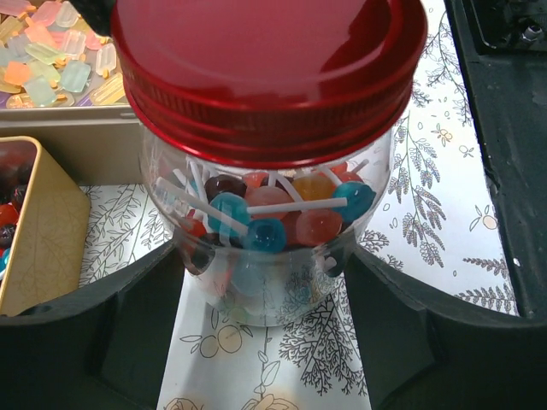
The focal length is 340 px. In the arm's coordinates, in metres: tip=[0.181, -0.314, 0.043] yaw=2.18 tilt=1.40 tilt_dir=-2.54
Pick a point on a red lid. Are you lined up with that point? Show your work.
Red lid: at (245, 83)
Going straight down, the gripper lands at: (263, 248)
Error right in the image ≈ -0.002 m
Error up in the image ≈ -0.015 m (as if seen from straight overhead; perspective puts the point's pixel above the landing spot)
Image right, in the arm's axes = (cos(yaw), sin(yaw)) = (cos(2.18), sin(2.18)) = (-0.572, 0.820)
Image up, in the arm's axes = (-sin(yaw), cos(yaw)) = (-0.820, -0.572)
Move = error right × image right + error up × image up = -0.002 × (-0.572, 0.820) + (-0.015) × (-0.820, -0.572) = (0.013, 0.007) m
New position = tip + move = (0.181, -0.314) + (0.013, 0.007) = (0.194, -0.307) m
Distance to move = √(0.013² + 0.007²) = 0.015 m
Lined up (within 0.02 m)? 0.015 < 0.02, so yes
